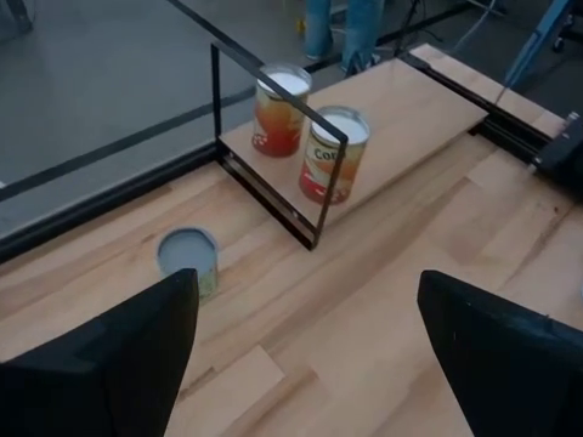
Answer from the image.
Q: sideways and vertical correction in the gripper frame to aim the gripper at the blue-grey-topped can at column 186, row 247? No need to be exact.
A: The sideways and vertical offset from the gripper's axis to the blue-grey-topped can at column 186, row 247 is 11 centimeters left and 11 centimeters down.
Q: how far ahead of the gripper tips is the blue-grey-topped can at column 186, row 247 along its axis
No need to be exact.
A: Counting only the direction the gripper points, the blue-grey-topped can at column 186, row 247 is ahead of the jaw tips by 29 centimeters.
